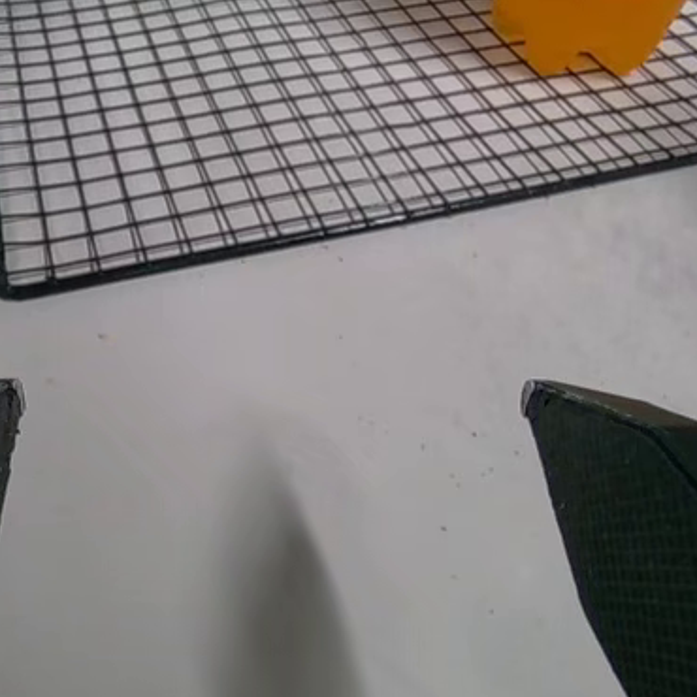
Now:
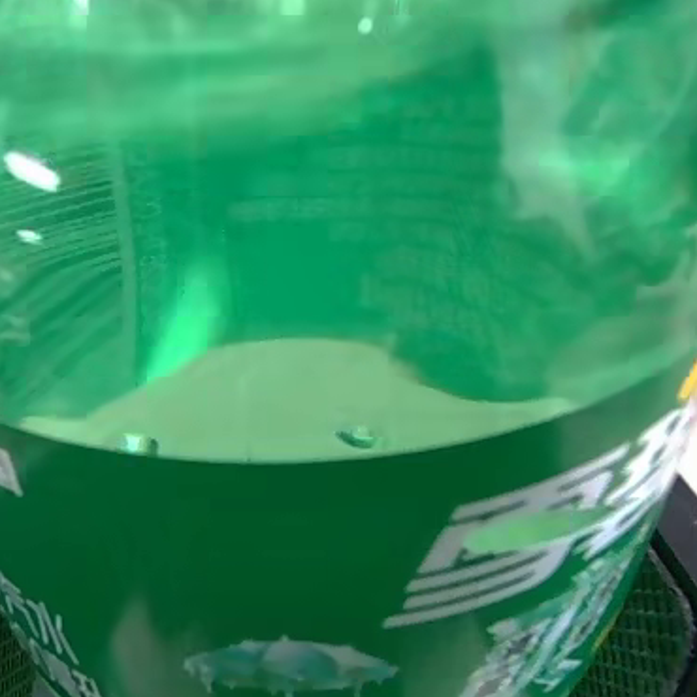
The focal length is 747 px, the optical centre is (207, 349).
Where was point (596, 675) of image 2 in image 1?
on the gripper
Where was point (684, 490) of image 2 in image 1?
out of view
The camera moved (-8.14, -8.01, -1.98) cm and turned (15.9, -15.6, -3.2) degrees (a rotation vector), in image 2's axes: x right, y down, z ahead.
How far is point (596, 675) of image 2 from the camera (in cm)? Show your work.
Same point in image 1: it moves with the camera, so can't triangulate
Estimated depth: about 7.1 cm
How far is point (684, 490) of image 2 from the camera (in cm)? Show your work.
Same point in image 1: out of view, so can't triangulate
Estimated depth: about 6.9 cm
